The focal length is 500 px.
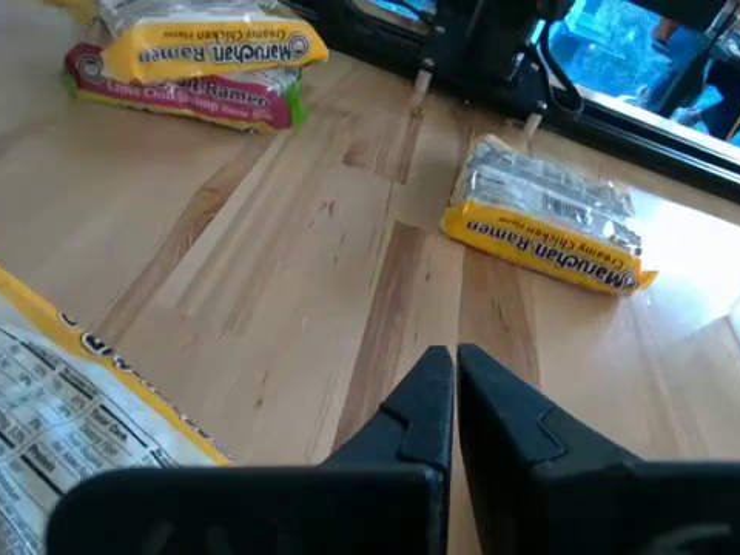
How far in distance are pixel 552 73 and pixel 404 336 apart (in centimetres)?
38.8

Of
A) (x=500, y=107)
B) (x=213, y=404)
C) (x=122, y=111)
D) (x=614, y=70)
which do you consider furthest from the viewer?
(x=614, y=70)

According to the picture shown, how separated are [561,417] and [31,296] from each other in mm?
168

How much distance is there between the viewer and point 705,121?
89.01 inches

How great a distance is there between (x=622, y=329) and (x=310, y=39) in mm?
257

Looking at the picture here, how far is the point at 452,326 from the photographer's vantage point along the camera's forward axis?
245 millimetres

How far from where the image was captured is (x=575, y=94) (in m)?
0.469

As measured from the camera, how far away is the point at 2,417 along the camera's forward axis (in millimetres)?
136

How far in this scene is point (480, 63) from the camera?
1.460 feet

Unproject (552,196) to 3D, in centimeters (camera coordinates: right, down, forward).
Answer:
(11.4, -5.0, 30.2)

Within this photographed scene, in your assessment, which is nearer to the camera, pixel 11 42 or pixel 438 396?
pixel 438 396

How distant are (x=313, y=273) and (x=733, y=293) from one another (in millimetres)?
306

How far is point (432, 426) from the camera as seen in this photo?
68mm

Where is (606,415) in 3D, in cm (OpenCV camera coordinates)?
(11.3, 6.6, 22.8)

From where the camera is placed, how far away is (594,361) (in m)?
0.253

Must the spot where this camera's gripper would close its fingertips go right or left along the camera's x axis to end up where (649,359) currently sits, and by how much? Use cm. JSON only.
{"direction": "right", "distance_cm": 13.7}

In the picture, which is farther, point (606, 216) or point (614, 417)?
point (606, 216)

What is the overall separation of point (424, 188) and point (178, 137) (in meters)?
0.152

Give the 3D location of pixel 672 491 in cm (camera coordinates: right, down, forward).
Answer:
(2.1, 1.5, 3.3)

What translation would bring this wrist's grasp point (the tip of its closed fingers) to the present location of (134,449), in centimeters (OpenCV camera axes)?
(-8.3, 2.8, 3.3)

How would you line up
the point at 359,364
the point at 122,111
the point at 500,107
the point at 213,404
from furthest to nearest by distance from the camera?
the point at 500,107 > the point at 122,111 > the point at 359,364 > the point at 213,404

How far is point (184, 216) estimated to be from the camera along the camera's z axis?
251mm

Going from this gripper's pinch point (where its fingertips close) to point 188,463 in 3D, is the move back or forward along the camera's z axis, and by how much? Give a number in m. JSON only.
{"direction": "forward", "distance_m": 0.036}

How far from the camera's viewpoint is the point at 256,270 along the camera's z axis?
238 mm

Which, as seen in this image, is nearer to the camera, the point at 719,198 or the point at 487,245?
the point at 487,245

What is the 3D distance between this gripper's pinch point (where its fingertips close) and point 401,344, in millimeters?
121

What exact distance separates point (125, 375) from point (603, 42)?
3.648 m
